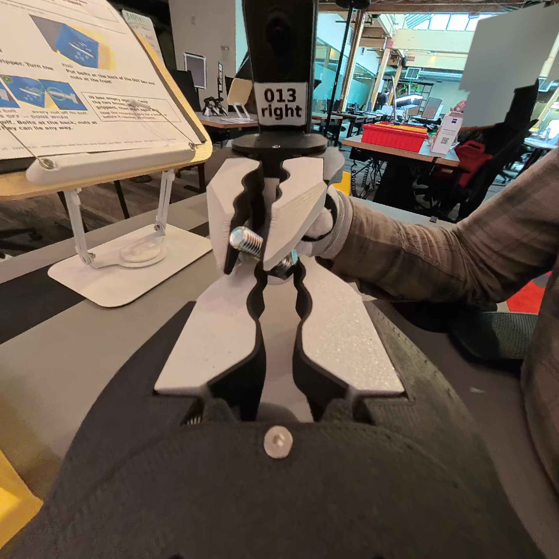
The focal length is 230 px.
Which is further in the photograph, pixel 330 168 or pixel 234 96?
pixel 234 96

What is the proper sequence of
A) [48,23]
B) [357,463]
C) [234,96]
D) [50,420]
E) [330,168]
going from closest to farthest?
[357,463] < [330,168] < [50,420] < [48,23] < [234,96]

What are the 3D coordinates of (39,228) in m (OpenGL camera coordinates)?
(-1.812, 0.388, -1.772)

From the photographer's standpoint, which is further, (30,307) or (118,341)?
(30,307)

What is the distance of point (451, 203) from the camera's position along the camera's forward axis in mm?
2293

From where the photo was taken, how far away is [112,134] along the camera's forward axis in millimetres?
301

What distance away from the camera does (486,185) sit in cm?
209.6

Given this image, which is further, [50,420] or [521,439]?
[521,439]

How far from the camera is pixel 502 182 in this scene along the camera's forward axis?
462.8cm

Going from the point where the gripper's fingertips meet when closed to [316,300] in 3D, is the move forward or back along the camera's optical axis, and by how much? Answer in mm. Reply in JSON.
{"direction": "back", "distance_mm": 49}

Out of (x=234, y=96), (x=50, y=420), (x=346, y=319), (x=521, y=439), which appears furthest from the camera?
(x=234, y=96)

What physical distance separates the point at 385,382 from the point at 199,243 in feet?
1.519

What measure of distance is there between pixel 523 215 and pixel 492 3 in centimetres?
695.9

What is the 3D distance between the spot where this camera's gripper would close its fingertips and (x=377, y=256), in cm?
21.0

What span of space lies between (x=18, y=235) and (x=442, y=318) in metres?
2.464

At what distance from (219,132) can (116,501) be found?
9.341ft

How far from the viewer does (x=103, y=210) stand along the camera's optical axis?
2111mm

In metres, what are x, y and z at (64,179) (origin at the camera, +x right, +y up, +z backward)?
(-0.229, 0.106, -0.250)

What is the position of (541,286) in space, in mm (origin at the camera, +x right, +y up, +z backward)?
(1224, -35, -1095)

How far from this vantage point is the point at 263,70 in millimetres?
163

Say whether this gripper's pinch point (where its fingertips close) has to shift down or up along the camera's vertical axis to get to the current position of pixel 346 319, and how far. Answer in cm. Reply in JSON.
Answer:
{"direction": "down", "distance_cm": 2.5}

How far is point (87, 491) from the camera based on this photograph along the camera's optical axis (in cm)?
4.5

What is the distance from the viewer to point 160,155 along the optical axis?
0.323 m

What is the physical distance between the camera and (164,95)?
1.250 ft

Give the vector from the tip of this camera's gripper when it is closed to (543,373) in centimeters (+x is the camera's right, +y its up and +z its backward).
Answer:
(28.1, -11.1, -10.7)

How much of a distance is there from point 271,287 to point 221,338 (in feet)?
1.045

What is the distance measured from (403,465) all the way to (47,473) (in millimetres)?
281
